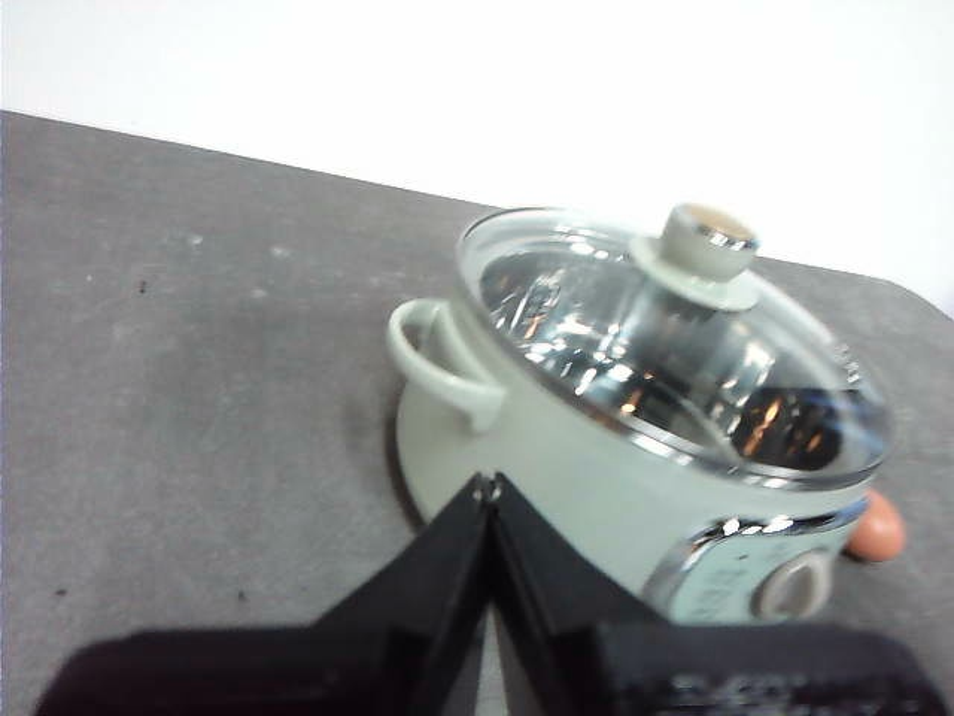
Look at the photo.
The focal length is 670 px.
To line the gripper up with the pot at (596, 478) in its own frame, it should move 4.3 centimetres to the right and 7.0 centimetres down.
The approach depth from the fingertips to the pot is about 13.4 centimetres.
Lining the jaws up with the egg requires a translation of 25.9 centimetres to the right and 19.4 centimetres down.
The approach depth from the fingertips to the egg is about 28.2 centimetres.
